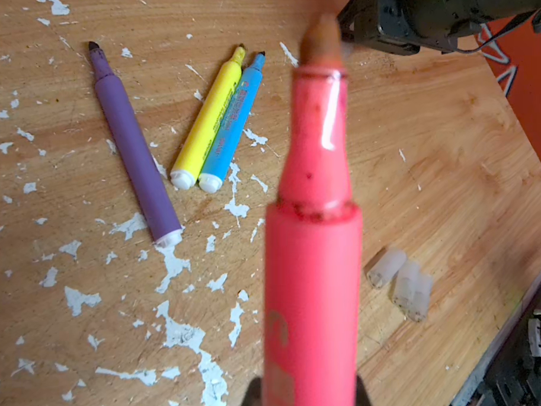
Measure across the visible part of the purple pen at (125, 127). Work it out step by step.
True size ≈ 12.3 cm
Endpoints: (91, 41), (172, 244)
Size in the image = sqrt((172 - 91)^2 + (244 - 41)^2) = 219 px
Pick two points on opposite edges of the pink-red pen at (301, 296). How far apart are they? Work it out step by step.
True size ≈ 1.4 cm
Endpoints: (264, 295), (358, 299)
Size in the image = sqrt((358 - 264)^2 + (299 - 295)^2) = 94 px
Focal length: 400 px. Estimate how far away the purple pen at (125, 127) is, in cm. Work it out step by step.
Depth = focal length * true size / size in the image = 400 * 12.3 / 219 = 22.5 cm
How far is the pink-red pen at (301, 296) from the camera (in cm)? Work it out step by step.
Depth = focal length * true size / size in the image = 400 * 1.4 / 94 = 6.0 cm
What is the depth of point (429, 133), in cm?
42.9
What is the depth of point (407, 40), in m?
0.30
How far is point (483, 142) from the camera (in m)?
0.49
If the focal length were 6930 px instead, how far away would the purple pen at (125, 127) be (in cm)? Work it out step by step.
Depth = focal length * true size / size in the image = 6930 * 12.3 / 219 = 389.2 cm
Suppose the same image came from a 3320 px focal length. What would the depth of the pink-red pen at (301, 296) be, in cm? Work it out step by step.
Depth = focal length * true size / size in the image = 3320 * 1.4 / 94 = 49.4 cm
